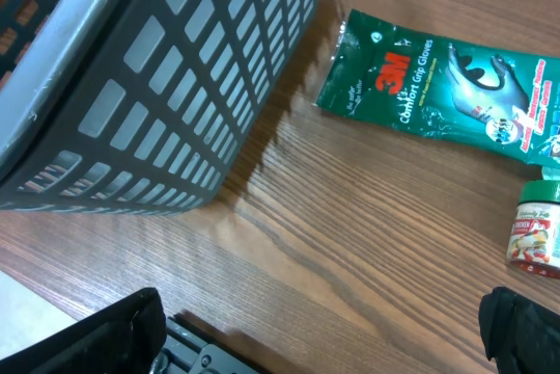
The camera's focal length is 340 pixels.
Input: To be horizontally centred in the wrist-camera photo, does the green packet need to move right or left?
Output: left
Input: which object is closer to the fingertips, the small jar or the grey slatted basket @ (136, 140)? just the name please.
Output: the grey slatted basket
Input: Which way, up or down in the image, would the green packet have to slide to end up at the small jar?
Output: down
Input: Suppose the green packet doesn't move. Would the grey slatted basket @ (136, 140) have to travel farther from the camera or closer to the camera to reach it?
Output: farther
